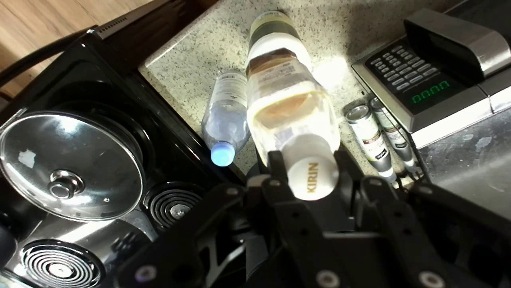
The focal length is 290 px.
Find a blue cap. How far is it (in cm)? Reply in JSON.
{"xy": [222, 149], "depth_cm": 39.1}
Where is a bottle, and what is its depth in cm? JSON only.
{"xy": [292, 120], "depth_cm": 18.5}
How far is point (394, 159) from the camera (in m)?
0.708
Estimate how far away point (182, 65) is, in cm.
58.3
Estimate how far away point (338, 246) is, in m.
0.092
